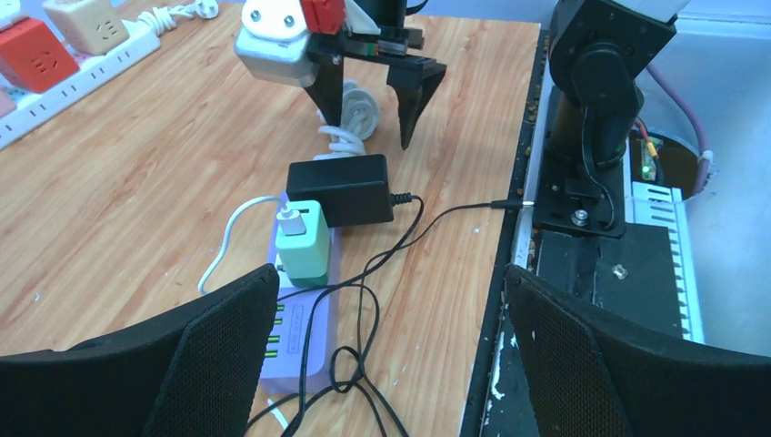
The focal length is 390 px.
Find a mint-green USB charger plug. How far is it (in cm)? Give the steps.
Location: (304, 249)
Edges: (302, 201), (302, 287)
Apparent span = 287 - 201 = 86 px
True span: about 5.7 cm
Depth = focal length * true span / apparent span = 390 * 5.7 / 86 = 25.8 cm
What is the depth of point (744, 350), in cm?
25.1
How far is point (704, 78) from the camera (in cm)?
43.0
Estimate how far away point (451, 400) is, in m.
0.25
